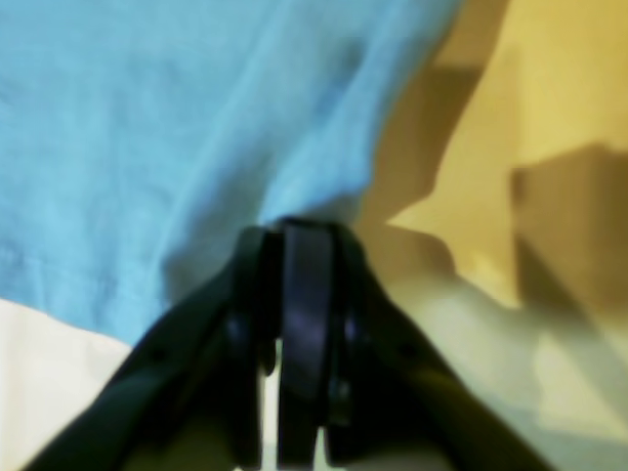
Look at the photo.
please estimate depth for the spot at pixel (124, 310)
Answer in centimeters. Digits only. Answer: 16.2
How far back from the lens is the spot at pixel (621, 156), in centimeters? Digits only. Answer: 10.8
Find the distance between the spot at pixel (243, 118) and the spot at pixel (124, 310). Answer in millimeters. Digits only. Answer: 69
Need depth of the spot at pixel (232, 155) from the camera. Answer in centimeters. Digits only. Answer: 14.0
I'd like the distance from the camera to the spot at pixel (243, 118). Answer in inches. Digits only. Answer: 5.4
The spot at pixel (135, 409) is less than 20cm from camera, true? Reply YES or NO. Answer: YES
